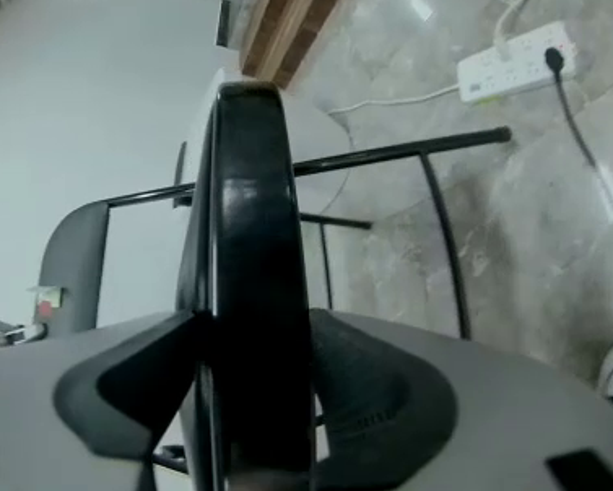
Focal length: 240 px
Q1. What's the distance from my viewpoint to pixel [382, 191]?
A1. 26.9 in.

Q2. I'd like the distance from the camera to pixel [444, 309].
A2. 21.3 in.

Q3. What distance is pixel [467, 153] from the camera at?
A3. 19.2 in.

